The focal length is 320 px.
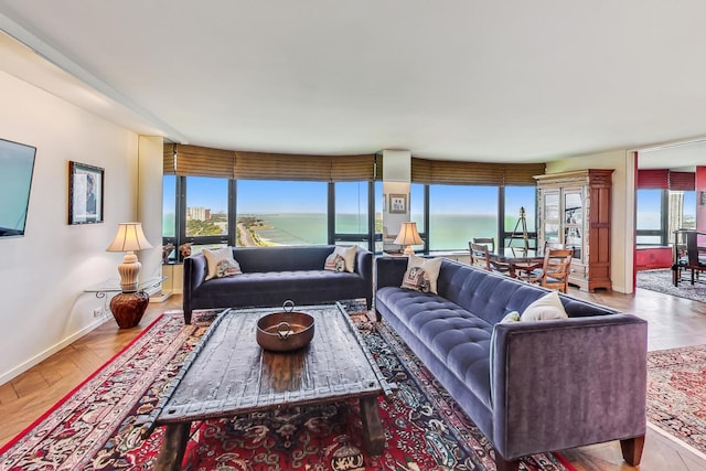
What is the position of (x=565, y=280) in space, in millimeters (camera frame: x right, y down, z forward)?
(2719, 579, 4160)

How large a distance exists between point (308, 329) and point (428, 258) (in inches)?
75.8

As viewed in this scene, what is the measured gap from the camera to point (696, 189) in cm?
697

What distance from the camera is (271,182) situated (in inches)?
227

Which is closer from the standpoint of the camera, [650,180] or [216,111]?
[216,111]

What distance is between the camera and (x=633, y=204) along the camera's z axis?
523cm

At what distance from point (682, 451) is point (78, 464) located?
3.14 metres

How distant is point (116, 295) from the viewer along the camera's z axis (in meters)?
3.64

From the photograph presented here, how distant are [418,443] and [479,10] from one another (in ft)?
7.72

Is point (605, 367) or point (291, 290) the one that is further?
point (291, 290)

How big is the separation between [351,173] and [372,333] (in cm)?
315

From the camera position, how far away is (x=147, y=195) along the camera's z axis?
444 cm

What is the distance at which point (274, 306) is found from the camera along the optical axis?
404cm

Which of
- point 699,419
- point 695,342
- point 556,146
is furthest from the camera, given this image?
point 556,146

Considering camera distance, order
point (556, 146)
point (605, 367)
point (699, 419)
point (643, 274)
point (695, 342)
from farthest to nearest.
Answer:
point (643, 274) > point (556, 146) > point (695, 342) > point (699, 419) > point (605, 367)

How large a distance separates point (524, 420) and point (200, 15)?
2.63 metres

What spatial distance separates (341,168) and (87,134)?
137 inches

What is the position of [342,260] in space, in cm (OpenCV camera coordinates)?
(-15, 35, 453)

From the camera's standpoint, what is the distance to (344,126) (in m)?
3.92

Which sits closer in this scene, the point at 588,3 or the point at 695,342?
the point at 588,3

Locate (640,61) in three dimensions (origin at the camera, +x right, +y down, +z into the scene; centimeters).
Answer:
(200, -121, 226)

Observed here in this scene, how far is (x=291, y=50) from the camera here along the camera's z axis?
2.16 metres

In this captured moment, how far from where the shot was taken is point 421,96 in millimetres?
2971
